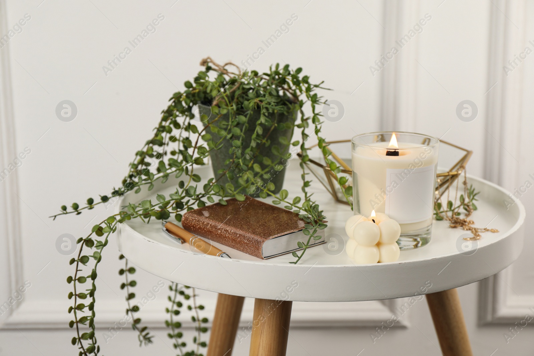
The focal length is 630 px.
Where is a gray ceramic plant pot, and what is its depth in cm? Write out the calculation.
Location: (264, 150)
Edges: (207, 131), (286, 153)
Size in the image = √((286 − 207)² + (153 − 131)²) = 82 px
True size ≈ 10.3 cm
Distance from the camera = focal length × true size ÷ size in the image = 630 × 10.3 ÷ 82 = 79.1 cm
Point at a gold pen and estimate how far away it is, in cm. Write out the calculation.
Location: (192, 240)
Edges: (161, 224), (230, 258)
Size in the image = √((230 − 161)² + (258 − 224)²) = 77 px
True size ≈ 7.9 cm
Distance from the camera = focal length × true size ÷ size in the image = 630 × 7.9 ÷ 77 = 64.6 cm
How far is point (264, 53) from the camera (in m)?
1.053
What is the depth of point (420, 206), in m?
0.641
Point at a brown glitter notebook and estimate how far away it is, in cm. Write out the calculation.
Location: (249, 227)
Edges: (183, 217), (323, 238)
Size in the image = √((323 − 183)² + (238 − 217)²) = 142 px
True size ≈ 14.8 cm
Distance from the camera = focal length × true size ÷ size in the image = 630 × 14.8 ÷ 142 = 65.7 cm
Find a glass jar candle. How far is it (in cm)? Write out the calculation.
Location: (396, 181)
Edges: (379, 133), (420, 246)
Size in the image = √((420 − 379)² + (246 − 133)²) = 120 px
True size ≈ 12.3 cm
Distance from the camera = focal length × true size ÷ size in the image = 630 × 12.3 ÷ 120 = 64.6 cm
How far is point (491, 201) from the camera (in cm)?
79.5
